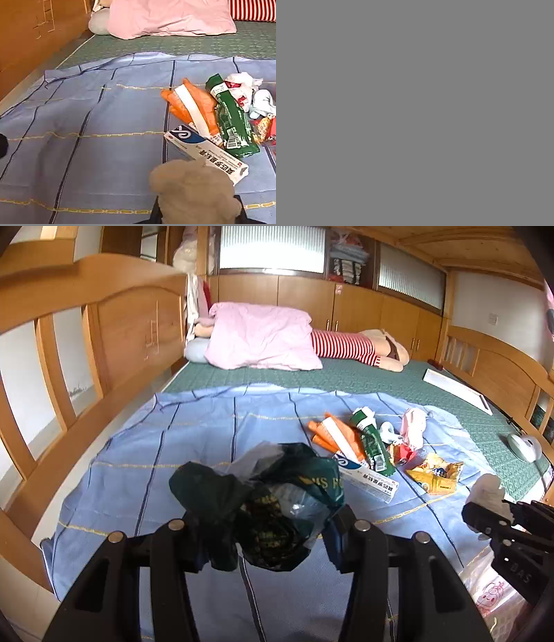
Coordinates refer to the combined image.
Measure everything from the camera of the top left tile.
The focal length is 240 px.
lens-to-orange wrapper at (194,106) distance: 16.0 inches
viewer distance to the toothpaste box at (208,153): 12.8 inches
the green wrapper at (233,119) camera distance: 13.2 inches
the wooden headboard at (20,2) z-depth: 25.6 inches
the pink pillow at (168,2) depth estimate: 34.2 inches
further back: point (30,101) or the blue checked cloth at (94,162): Point (30,101)
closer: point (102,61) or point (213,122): Point (213,122)
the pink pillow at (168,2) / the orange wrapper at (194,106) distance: 24.6 inches
